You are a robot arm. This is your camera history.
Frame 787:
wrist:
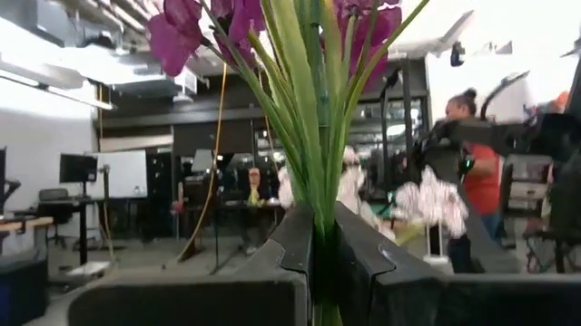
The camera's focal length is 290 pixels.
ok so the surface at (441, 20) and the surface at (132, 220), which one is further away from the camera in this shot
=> surface at (132, 220)
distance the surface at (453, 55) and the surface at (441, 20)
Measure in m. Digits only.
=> 0.60
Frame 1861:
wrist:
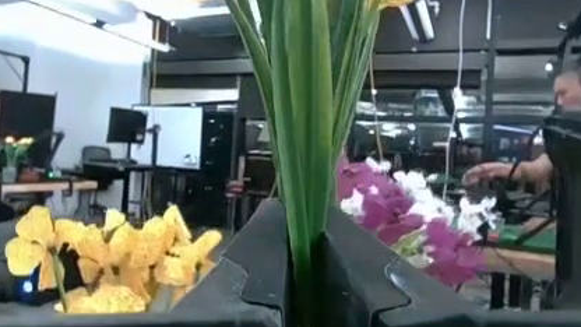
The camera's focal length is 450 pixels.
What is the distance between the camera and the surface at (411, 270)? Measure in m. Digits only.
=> 0.07
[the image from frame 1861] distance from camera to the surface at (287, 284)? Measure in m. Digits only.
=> 0.07
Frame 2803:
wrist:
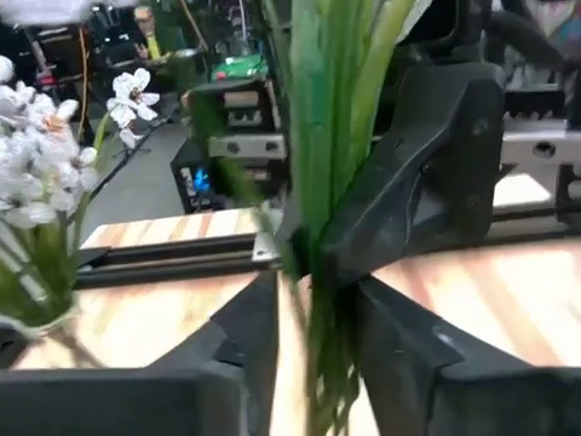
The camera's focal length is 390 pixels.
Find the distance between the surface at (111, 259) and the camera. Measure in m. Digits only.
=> 0.60
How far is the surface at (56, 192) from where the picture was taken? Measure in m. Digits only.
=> 0.23
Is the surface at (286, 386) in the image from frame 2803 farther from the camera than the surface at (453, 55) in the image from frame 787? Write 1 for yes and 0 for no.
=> 0
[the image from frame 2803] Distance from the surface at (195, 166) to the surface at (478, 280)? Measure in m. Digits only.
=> 1.82
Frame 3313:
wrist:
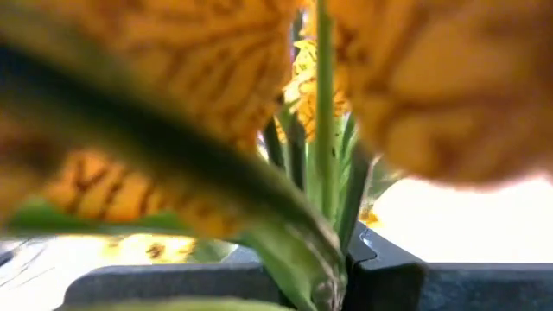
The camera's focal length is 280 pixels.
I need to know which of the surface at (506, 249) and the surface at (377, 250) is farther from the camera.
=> surface at (506, 249)
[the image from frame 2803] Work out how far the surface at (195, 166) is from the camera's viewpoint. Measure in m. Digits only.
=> 2.09
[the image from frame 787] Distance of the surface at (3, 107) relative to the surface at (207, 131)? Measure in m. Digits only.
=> 2.39
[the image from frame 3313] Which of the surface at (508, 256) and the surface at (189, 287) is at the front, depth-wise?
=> surface at (189, 287)
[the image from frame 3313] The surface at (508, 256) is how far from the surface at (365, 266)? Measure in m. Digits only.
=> 0.46
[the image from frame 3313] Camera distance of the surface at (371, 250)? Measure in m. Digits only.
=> 0.06
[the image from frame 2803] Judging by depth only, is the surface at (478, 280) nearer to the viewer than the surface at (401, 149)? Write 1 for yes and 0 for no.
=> 0
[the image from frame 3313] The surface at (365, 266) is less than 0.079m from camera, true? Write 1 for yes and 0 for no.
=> 1
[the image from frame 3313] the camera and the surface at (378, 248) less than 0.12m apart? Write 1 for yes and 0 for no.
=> 1
